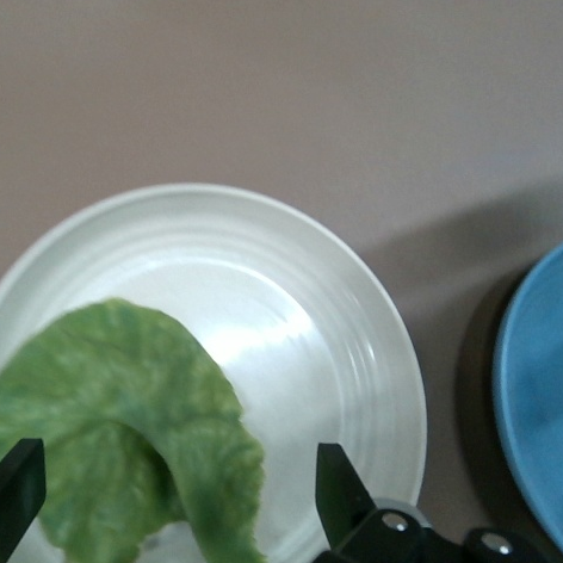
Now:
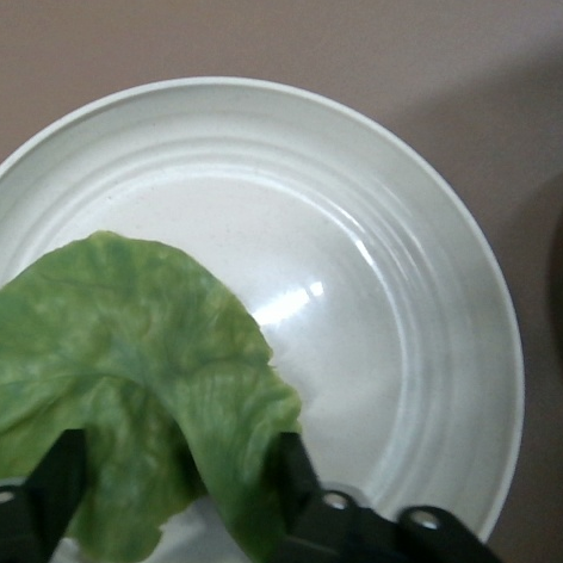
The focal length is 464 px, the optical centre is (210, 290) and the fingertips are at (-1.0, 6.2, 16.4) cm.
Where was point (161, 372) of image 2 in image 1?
[157, 423]
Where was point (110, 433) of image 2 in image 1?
[108, 469]
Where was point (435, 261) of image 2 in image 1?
[374, 351]
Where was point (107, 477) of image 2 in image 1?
[103, 504]
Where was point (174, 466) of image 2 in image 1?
[155, 497]
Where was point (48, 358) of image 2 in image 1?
[66, 402]
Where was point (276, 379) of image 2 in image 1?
[245, 434]
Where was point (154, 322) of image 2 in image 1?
[153, 381]
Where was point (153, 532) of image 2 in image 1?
[133, 549]
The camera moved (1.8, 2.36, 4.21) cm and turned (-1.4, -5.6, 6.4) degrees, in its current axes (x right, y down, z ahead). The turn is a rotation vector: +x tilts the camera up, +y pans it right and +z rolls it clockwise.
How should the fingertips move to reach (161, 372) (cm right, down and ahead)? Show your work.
In image 1: (157, 423)
Lens distortion: small
With the camera's turn undone = (157, 423) rotated by (1.4, 5.6, -6.4) degrees = (217, 413)
Disparity in x = 217 - 161 = 56 px
Pixels from centre = 217 - 210 = 7 px
Depth = (focal length · move right - pixels from centre · move ahead) / disparity = (464 · 1.8 - 7 · 4.21) / 56 = (835.2 - 29.47) / 56 = 805.73 / 56 = 14.4 cm
Right of the camera = (x - centre x) · depth / focal length = (161 - 210) · 14.4 / 464 = -1.5 cm
Down from the camera = (y - centre y) · depth / focal length = (372 - 290) · 14.4 / 464 = 2.5 cm
From the fingertips = (right, down, depth) - fingertips = (-1.5, 2.5, 14.4) - (-1.0, 6.2, 16.4) = (-0.5, -3.7, -2.0) cm
Would closing now pinch that exact spot? no
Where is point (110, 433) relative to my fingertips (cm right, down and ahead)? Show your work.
In image 1: (108, 469)
Lens distortion: small
With the camera's turn undone = (108, 469) rotated by (1.4, 5.6, -6.4) degrees = (175, 461)
Disparity in x = 175 - 110 = 65 px
Pixels from centre = 175 - 210 = -35 px
Depth = (focal length · move right - pixels from centre · move ahead) / disparity = (464 · 1.8 - (-35) · 4.21) / 65 = (835.2 - (-147.35)) / 65 = 982.55 / 65 = 15.1 cm
Right of the camera = (x - centre x) · depth / focal length = (110 - 210) · 15.1 / 464 = -3.3 cm
Down from the camera = (y - centre y) · depth / focal length = (433 - 290) · 15.1 / 464 = 4.7 cm
From the fingertips = (right, down, depth) - fingertips = (-3.3, 4.7, 15.1) - (-1.0, 6.2, 16.4) = (-2.3, -1.5, -1.3) cm
Would closing now pinch that exact spot? maybe
